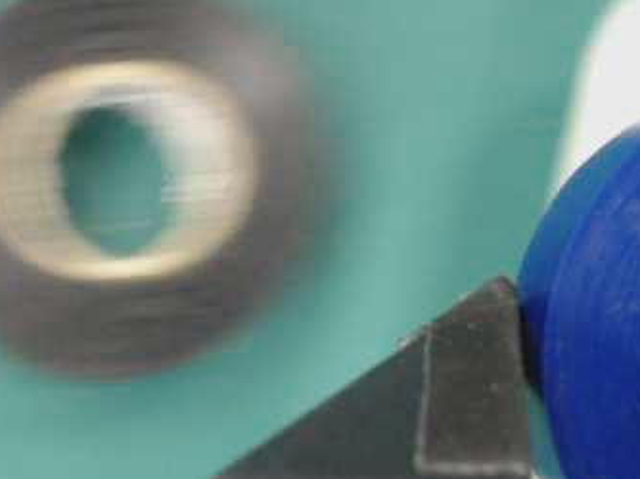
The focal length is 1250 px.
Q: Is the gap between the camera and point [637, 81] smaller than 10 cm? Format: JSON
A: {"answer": false}
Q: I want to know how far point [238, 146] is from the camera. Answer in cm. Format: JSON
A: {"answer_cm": 22.0}
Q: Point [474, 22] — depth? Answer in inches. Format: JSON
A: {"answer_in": 10.2}
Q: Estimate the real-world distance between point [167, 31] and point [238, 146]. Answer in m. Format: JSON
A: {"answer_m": 0.023}
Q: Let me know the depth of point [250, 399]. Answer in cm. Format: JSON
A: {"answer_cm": 23.2}
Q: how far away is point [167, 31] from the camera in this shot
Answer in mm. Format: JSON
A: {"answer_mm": 219}
